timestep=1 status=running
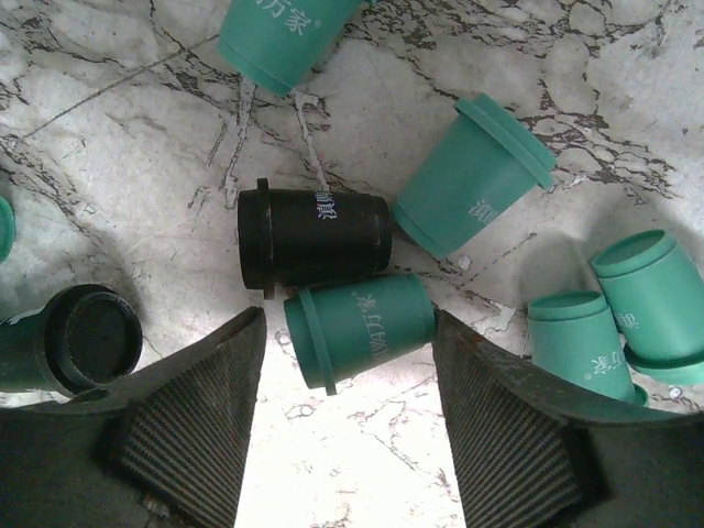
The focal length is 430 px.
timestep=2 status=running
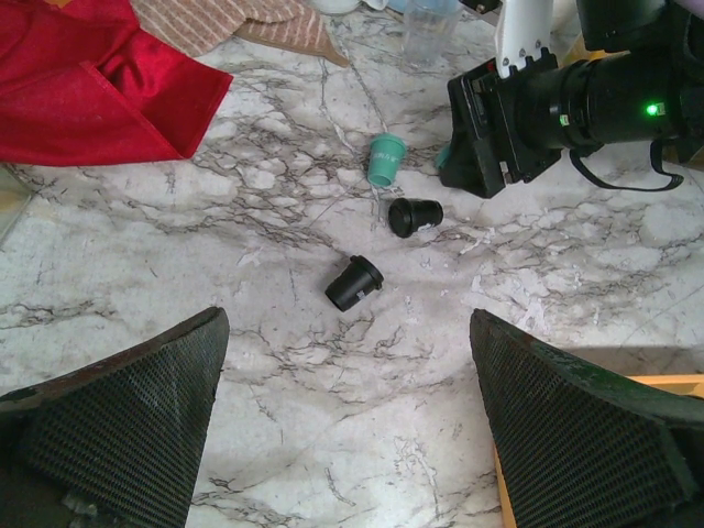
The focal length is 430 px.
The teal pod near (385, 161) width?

approx. 1.2 inches

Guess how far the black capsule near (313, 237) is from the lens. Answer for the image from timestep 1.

approx. 4.7 inches

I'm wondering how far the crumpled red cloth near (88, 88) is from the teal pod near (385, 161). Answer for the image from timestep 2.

approx. 10.3 inches

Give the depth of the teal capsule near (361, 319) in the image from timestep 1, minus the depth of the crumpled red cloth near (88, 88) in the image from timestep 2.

-9.1 inches

